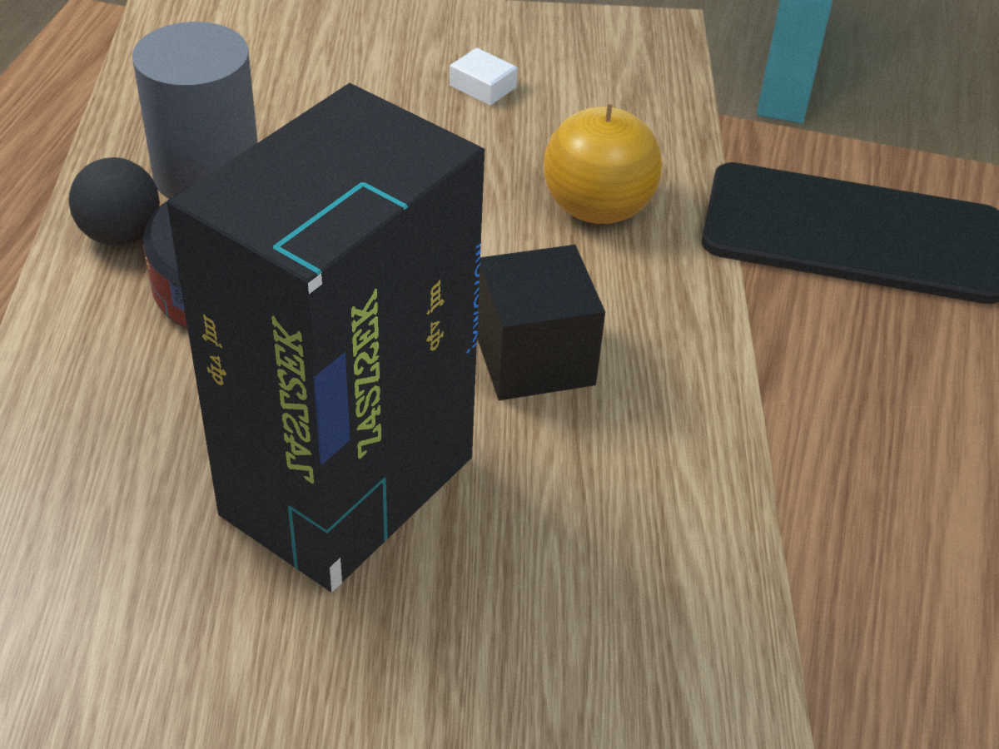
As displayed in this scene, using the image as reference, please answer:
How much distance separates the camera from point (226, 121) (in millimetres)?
687

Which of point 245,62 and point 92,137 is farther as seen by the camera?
point 92,137

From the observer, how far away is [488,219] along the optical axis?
2.359ft

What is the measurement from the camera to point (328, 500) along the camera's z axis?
0.513 metres

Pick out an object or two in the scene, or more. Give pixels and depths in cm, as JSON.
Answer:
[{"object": "block", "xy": [539, 322], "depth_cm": 60.0}, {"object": "cylinder", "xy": [194, 101], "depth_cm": 67.1}]

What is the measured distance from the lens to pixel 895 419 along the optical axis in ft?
2.076

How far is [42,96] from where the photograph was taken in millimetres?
779

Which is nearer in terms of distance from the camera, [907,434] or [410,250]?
[410,250]

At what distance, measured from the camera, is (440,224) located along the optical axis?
1.596 feet

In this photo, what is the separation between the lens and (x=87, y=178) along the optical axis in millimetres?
665

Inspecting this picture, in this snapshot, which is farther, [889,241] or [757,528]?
[889,241]

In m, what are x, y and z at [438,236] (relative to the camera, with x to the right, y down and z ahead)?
(-0.021, -0.048, 0.489)

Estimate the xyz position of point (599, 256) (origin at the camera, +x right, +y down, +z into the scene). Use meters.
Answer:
(0.050, -0.059, 0.702)

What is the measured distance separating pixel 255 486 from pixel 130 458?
8.6 cm

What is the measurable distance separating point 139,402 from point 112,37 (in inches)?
11.85

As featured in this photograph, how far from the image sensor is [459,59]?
2.599 feet

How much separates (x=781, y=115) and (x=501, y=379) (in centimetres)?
154.3

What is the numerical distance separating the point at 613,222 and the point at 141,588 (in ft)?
0.991
